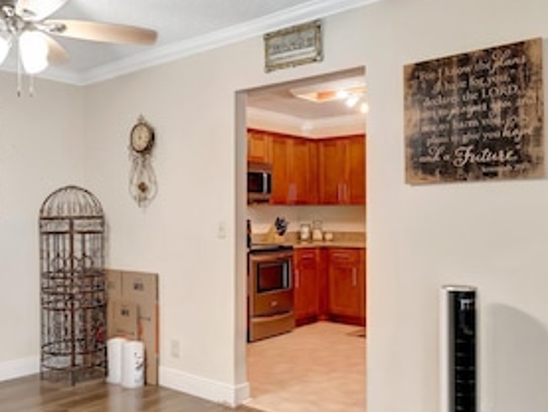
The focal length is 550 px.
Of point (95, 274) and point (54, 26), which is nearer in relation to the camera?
point (54, 26)

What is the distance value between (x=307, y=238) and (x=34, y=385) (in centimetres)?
418

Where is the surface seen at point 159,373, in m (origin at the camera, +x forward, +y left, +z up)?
(4.26, 0.93, -1.33)

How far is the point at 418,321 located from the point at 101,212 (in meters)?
2.89

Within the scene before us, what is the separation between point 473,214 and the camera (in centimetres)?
295

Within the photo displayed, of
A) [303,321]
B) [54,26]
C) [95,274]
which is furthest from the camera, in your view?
[303,321]

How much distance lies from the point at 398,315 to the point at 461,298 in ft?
1.61

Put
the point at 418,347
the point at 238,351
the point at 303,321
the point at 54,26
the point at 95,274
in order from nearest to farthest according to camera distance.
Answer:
the point at 54,26 < the point at 418,347 < the point at 238,351 < the point at 95,274 < the point at 303,321

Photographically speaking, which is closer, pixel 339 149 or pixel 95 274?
pixel 95 274

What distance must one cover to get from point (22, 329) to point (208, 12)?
116 inches

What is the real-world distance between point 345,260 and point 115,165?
337 cm

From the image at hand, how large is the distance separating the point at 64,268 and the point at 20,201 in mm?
685

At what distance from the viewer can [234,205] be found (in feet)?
12.9

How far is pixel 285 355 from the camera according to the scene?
531cm

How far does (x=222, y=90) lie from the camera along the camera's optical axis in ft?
13.0

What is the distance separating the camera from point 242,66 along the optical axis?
3.85 metres

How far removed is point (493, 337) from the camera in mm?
2882

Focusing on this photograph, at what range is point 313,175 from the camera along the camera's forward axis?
7.46 m

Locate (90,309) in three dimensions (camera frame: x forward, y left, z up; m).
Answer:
(4.57, 1.60, -0.90)

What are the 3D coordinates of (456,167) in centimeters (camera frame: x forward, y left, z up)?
(298, -90, 19)

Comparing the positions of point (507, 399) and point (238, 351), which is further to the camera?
point (238, 351)

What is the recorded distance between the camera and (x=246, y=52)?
384cm

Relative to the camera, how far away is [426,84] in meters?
3.07
